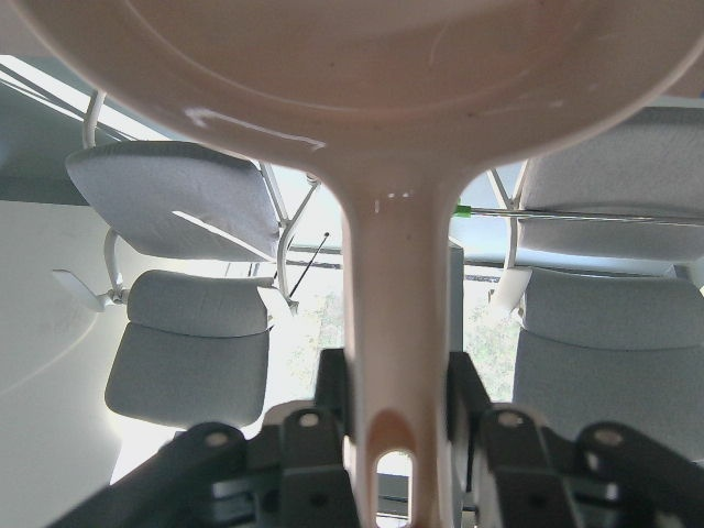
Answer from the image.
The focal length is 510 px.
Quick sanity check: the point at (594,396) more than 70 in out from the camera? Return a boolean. False
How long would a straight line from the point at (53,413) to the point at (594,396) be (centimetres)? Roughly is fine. About 146 cm
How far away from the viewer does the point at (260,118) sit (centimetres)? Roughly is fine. About 16 cm
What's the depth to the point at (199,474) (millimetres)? About 94 mm
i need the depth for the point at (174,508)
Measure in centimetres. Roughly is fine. About 9 cm
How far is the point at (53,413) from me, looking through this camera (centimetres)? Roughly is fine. About 148 cm
